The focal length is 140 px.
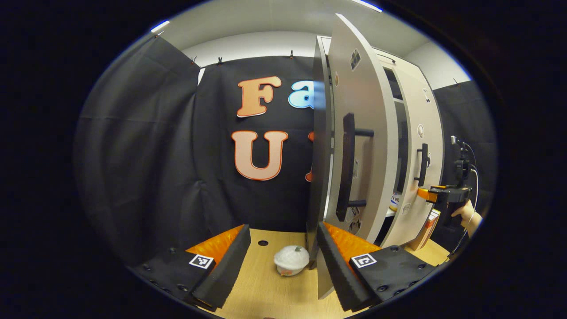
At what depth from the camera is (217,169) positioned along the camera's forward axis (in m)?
0.794

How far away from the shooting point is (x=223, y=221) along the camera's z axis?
0.799 meters

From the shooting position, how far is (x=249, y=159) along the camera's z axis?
77.6 centimetres

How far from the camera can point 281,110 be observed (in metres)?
0.735

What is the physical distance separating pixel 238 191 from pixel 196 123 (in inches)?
21.35

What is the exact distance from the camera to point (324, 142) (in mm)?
381

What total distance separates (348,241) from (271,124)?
73.1 cm

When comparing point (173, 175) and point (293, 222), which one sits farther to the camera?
point (293, 222)

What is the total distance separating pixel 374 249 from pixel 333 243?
0.037m

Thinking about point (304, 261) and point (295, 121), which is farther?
point (295, 121)

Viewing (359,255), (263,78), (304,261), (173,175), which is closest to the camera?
(359,255)

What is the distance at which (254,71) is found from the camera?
0.760 meters

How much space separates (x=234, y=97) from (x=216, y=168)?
1.651ft

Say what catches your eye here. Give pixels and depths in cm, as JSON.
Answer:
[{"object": "bowl", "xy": [290, 260], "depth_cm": 39.8}]

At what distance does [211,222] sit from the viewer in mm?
758

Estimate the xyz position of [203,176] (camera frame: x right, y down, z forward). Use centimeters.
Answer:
(-47.8, 10.8, 74.9)

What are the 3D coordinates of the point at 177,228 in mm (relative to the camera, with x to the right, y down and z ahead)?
(-575, 422, 518)

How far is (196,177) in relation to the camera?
723 millimetres
